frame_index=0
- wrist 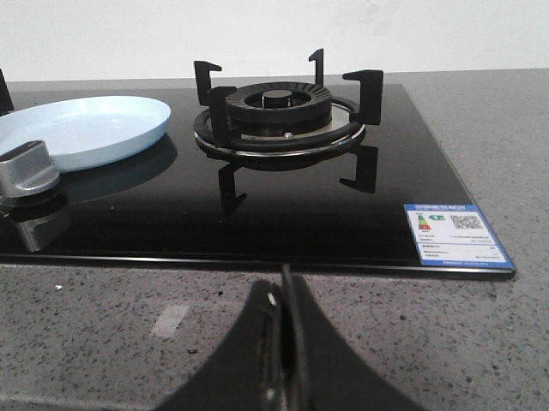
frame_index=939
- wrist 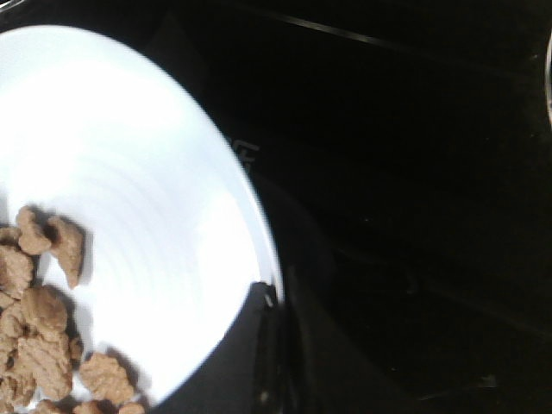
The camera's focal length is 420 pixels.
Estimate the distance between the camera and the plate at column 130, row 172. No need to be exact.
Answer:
It's 14 centimeters away.
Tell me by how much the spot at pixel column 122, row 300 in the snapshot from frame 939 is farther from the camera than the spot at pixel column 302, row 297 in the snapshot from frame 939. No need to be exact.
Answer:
Depth difference is 5 centimeters.
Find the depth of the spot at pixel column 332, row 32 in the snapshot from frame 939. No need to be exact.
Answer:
21 centimeters, roughly.
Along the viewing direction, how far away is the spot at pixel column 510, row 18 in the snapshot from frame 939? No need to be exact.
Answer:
The depth is 19 centimeters.
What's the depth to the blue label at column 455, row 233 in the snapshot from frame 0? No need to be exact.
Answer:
Somewhere near 25 centimeters.
